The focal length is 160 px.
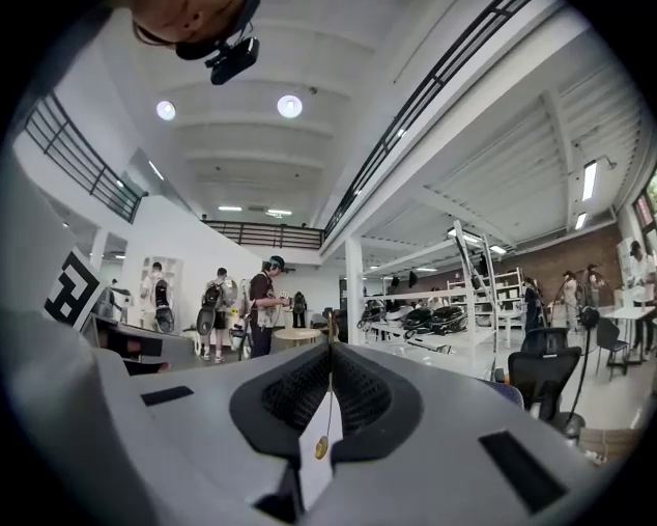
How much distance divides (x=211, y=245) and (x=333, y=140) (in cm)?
538.3

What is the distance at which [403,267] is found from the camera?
230.5 cm

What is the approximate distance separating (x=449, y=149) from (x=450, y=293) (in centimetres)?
137.0

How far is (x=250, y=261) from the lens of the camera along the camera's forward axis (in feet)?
11.842

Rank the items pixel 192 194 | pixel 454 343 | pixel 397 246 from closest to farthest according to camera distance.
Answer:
pixel 454 343, pixel 397 246, pixel 192 194

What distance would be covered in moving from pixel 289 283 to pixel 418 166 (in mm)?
5804

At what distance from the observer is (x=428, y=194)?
79.71 inches

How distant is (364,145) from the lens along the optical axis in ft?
13.193

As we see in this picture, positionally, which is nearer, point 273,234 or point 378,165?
point 378,165

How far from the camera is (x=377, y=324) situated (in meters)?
2.326

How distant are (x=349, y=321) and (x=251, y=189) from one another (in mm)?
7807

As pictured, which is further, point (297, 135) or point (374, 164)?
point (297, 135)

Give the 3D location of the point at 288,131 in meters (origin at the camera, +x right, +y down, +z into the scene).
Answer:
(-1.421, -4.651, 4.517)

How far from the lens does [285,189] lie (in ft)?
24.374

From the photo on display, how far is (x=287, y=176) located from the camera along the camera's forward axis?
21.828 feet

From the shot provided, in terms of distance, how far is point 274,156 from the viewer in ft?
18.045

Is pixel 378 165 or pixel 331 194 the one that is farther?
pixel 331 194

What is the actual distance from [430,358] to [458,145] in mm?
2473

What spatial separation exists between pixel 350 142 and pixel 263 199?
580.0 cm

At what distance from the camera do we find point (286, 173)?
6.449 m

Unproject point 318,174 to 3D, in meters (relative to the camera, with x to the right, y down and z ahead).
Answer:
(-0.457, -4.019, 6.608)

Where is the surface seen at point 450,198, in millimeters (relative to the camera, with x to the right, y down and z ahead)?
(2106, -1123, 2201)

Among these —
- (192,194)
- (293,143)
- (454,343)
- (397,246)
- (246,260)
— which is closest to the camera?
(454,343)
